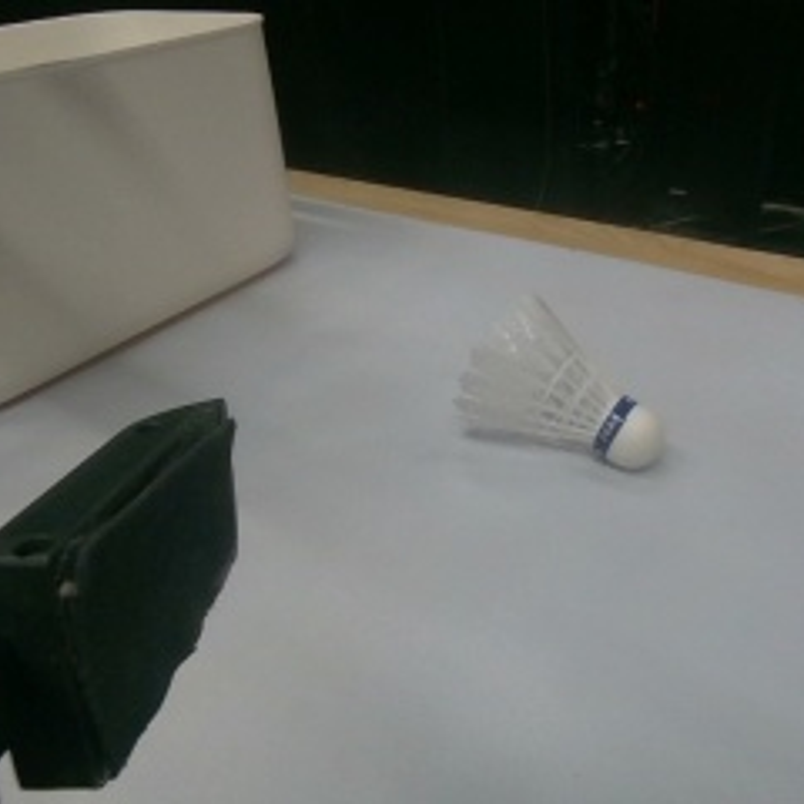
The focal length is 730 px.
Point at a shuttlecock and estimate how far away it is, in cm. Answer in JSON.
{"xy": [557, 396], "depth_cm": 29.1}
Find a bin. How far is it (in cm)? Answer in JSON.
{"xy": [8, 185], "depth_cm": 32.1}
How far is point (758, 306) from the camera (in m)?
0.402
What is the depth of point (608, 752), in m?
0.199
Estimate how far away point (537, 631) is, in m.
0.234
